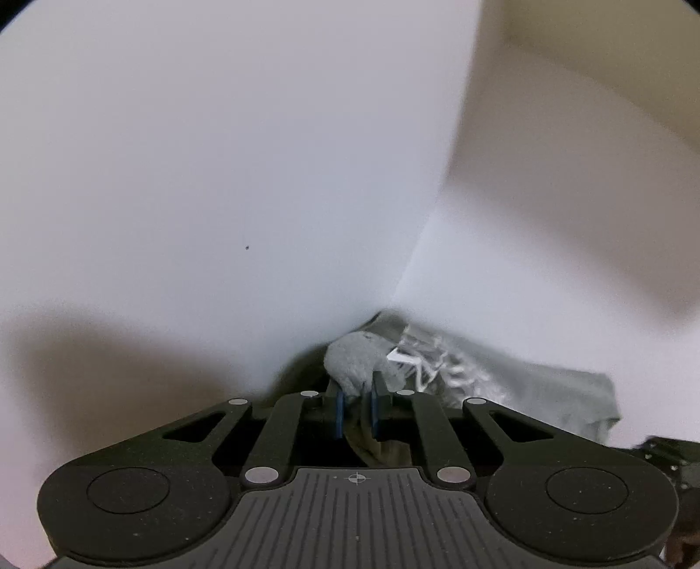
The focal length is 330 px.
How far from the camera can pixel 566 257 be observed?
1.187 feet

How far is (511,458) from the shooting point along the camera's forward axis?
0.061 meters

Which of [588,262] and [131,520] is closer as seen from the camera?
[131,520]

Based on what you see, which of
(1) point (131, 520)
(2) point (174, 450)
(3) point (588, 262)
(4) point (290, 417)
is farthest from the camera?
(3) point (588, 262)

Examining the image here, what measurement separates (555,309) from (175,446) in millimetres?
447

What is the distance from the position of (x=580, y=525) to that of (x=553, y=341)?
42.6cm

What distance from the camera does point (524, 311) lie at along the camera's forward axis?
0.400 meters

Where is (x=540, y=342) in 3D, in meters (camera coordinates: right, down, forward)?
(0.254, 0.066, 0.400)

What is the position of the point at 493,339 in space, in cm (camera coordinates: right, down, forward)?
(19.0, 6.2, 42.6)

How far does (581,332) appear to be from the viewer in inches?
14.70

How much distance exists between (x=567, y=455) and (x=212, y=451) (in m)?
0.082

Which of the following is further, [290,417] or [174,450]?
[290,417]

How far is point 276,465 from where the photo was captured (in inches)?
2.47

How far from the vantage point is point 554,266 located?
371mm

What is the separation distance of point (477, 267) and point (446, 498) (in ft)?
1.296

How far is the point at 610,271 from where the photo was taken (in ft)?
1.113

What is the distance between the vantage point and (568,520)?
0.039 metres

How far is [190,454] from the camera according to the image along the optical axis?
61 mm

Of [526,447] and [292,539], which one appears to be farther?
[526,447]

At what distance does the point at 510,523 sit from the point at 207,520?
0.177 ft

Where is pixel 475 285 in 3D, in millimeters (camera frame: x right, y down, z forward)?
(158, -14, 419)

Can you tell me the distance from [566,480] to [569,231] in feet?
1.298

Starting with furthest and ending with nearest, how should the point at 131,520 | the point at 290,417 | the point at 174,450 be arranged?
the point at 290,417, the point at 174,450, the point at 131,520
